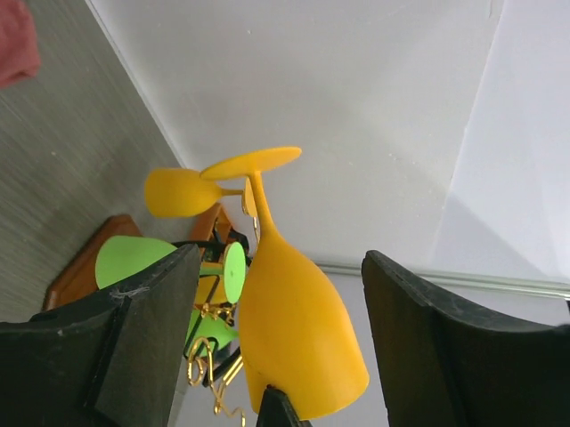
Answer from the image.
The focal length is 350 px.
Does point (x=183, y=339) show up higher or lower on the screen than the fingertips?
Lower

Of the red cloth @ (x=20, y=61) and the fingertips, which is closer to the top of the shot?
The red cloth @ (x=20, y=61)

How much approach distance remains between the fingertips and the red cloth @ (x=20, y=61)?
Approximately 30.1 centimeters

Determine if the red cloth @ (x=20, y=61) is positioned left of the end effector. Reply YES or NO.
YES

